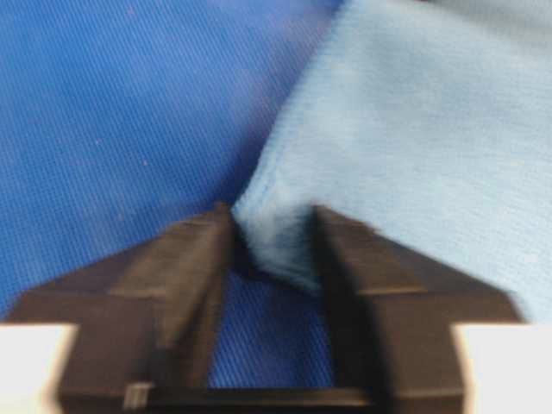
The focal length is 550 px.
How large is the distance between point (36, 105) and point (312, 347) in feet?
0.331

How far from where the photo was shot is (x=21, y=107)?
0.507 ft

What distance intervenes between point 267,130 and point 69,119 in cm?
5.7

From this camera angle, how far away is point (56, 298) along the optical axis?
0.259 ft

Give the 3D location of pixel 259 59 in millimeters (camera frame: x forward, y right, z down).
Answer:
(160, -2, -42)

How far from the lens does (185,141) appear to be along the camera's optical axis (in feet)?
0.498

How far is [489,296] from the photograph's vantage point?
80 mm

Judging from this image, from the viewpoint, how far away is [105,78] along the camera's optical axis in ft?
0.517

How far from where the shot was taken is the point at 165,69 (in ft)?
0.521

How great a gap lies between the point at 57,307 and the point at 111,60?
10.1 centimetres

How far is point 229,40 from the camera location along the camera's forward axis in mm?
162

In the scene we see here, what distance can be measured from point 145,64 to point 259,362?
0.090 m

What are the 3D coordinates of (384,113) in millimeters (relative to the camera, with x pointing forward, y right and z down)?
(169, 36, -28)

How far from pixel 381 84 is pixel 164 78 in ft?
0.217

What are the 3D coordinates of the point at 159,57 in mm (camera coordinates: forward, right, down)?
(160, -31, -43)

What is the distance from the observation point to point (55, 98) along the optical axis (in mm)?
156

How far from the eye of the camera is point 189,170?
14.9 cm
